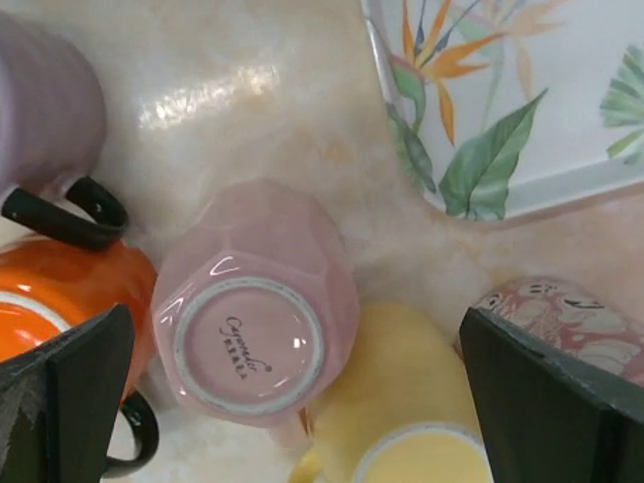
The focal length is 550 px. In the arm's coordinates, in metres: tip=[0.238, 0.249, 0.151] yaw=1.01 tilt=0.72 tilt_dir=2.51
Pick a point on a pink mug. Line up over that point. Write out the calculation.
Pink mug: pixel (257, 297)
Spot straight below the gripper: (293, 298)
Gap right in the picture ≈ -0.011 m
Gap up in the picture ≈ 0.001 m
Picture right, in the arm's axes = (cos(yaw), sin(yaw)) = (cos(1.01), sin(1.01)) = (0.532, 0.847)
Picture up, in the arm's axes = (-sin(yaw), cos(yaw)) = (-0.847, 0.532)
Move = gap right × picture right + gap up × picture up = -0.011 × (0.532, 0.847) + 0.001 × (-0.847, 0.532) = (-0.007, -0.009) m
Goal = tip + move = (0.238, 0.249) + (-0.007, -0.009) = (0.231, 0.240) m
Distance to move = √((-0.007)² + (-0.009)²) = 0.011 m
Lined up before the move (within 0.02 m)? 0.011 < 0.02, so yes
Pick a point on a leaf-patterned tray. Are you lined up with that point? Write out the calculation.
Leaf-patterned tray: pixel (570, 47)
Spot straight below the gripper: (293, 298)
Gap right in the picture ≈ 0.137 m
Gap up in the picture ≈ 0.098 m
Picture right, in the arm's axes = (cos(yaw), sin(yaw)) = (cos(1.01), sin(1.01)) = (0.532, 0.847)
Picture up, in the arm's axes = (-sin(yaw), cos(yaw)) = (-0.847, 0.532)
Move = gap right × picture right + gap up × picture up = 0.137 × (0.532, 0.847) + 0.098 × (-0.847, 0.532) = (-0.010, 0.168) m
Goal = tip + move = (0.238, 0.249) + (-0.010, 0.168) = (0.228, 0.417) m
Distance to move = √((-0.010)² + 0.168²) = 0.168 m
Lined up (within 0.02 m)? 0.168 ≥ 0.02, so no
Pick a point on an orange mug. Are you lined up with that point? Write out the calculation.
Orange mug: pixel (31, 290)
Spot straight below the gripper: (293, 298)
Gap right in the picture ≈ -0.092 m
Gap up in the picture ≈ -0.004 m
Picture right, in the arm's axes = (cos(yaw), sin(yaw)) = (cos(1.01), sin(1.01)) = (0.532, 0.847)
Picture up, in the arm's axes = (-sin(yaw), cos(yaw)) = (-0.847, 0.532)
Move = gap right × picture right + gap up × picture up = -0.092 × (0.532, 0.847) + (-0.004) × (-0.847, 0.532) = (-0.046, -0.080) m
Goal = tip + move = (0.238, 0.249) + (-0.046, -0.080) = (0.192, 0.169) m
Distance to move = √((-0.046)² + (-0.080)²) = 0.092 m
Lined up (within 0.02 m)? 0.092 ≥ 0.02, so no
